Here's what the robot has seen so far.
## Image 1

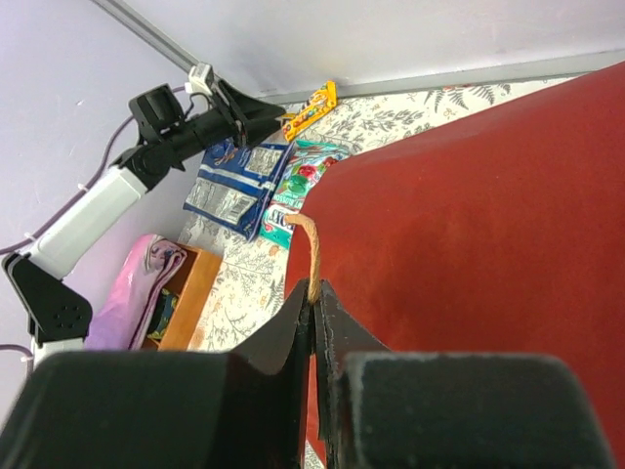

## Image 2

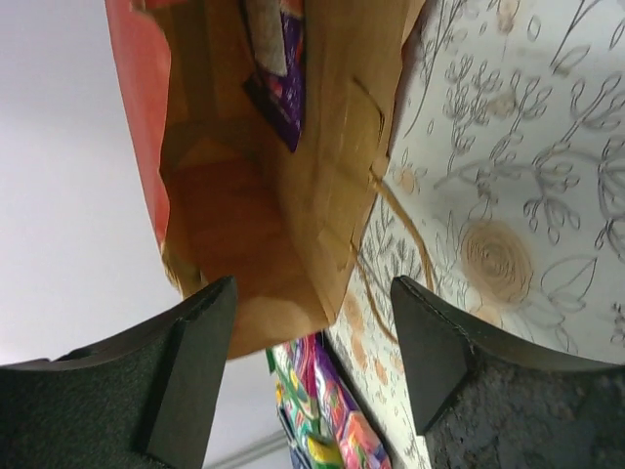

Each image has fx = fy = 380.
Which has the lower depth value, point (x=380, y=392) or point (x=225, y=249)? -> Point (x=380, y=392)
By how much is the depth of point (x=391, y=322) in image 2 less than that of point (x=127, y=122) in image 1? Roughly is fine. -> 50 centimetres
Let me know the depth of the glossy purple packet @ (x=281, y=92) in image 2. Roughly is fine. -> 31 centimetres
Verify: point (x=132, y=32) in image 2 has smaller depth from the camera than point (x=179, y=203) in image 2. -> Yes
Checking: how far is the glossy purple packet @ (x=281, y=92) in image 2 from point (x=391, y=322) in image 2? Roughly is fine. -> 20 centimetres
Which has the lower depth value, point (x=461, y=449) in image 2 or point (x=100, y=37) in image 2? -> Point (x=461, y=449) in image 2
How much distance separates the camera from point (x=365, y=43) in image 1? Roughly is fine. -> 54 centimetres
